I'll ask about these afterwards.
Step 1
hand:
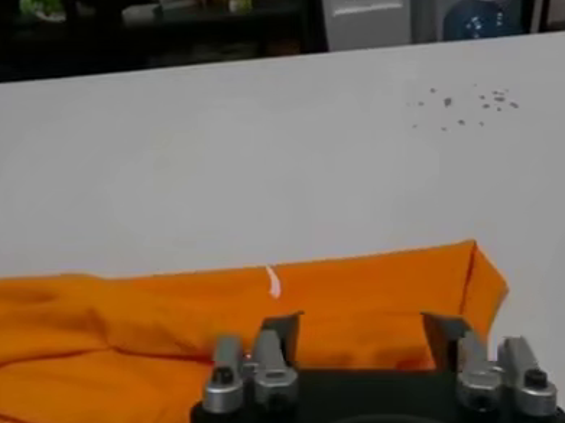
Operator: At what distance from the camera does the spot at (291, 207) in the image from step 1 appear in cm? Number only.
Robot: 43.2
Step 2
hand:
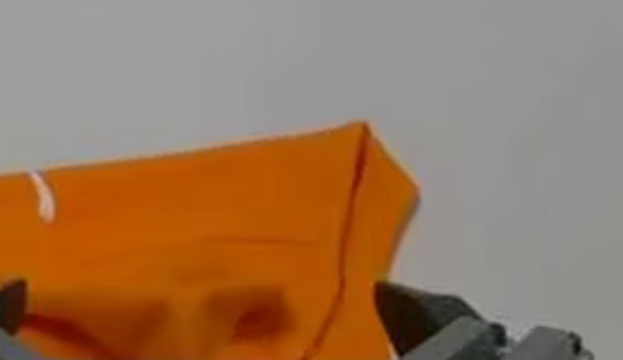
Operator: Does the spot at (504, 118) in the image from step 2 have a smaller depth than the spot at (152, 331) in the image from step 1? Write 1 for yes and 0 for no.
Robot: 0
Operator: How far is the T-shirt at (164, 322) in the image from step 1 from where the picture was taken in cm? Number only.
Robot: 33.8
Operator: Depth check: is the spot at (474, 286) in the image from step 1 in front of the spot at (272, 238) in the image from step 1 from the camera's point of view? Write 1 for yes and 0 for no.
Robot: 1
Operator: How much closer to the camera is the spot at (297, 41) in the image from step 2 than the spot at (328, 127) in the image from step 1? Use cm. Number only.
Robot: 7.8
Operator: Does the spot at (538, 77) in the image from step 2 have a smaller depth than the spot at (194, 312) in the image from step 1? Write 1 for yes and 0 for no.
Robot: 0
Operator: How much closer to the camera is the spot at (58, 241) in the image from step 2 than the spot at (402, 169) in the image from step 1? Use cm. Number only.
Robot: 9.4
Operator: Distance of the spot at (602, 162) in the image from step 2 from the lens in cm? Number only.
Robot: 37.9
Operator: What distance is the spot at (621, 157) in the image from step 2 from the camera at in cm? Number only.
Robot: 38.1
